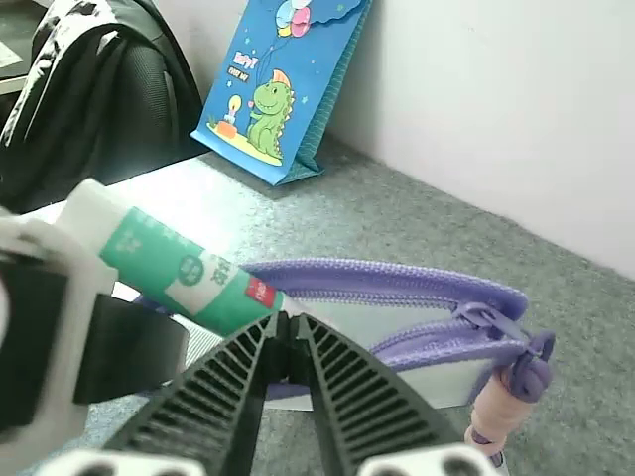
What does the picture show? A gripper's dark jaws are over an open purple and white zippered pouch, with a green and white tube above it and a blue dinosaur gift bag behind.
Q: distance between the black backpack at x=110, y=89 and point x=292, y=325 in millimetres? Around 708 mm
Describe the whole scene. An open white pouch with purple zipper trim lies on a speckled grey surface, with a green and white tube held over it and dark ribbed gripper jaws in the foreground. Behind it, a blue gift bag with a green cartoon dinosaur stands near a plain white wall. A black backpack is at the upper left.
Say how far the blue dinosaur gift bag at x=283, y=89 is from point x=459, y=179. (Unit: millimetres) Around 230 mm
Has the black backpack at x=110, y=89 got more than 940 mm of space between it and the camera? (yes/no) No
